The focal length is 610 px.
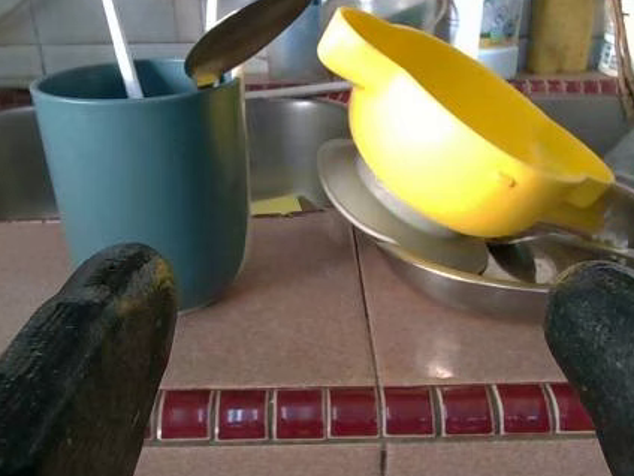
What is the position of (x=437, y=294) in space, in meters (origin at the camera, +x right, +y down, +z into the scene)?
(0.050, 0.023, 0.250)

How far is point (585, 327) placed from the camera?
90mm

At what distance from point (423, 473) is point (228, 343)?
8.9cm

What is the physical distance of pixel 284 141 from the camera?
65.6 cm

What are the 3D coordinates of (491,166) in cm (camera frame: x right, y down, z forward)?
(6.4, -2.6, 22.0)

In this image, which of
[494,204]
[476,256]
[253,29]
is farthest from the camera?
[476,256]

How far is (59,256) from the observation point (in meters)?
0.31

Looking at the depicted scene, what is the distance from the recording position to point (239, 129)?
0.777 feet

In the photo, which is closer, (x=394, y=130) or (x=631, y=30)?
(x=394, y=130)

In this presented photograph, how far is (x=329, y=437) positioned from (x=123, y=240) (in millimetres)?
106

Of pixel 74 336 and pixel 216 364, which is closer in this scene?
pixel 74 336

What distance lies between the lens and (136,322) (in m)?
0.08

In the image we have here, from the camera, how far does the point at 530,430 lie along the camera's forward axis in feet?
0.68

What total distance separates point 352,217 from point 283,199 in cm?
42.8

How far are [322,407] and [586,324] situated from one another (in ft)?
0.45

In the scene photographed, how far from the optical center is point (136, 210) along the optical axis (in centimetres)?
22.4

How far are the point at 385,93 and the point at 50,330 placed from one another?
0.607 ft

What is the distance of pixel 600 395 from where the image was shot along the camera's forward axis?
3.34 inches

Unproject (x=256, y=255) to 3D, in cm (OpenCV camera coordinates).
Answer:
(-3.1, 0.9, 30.7)

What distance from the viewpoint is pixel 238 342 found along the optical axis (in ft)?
0.80

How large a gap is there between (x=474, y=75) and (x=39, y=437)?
29.2 centimetres

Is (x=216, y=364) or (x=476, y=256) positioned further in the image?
(x=476, y=256)

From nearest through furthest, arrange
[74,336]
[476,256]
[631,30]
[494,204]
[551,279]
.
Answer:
[74,336] < [494,204] < [476,256] < [551,279] < [631,30]
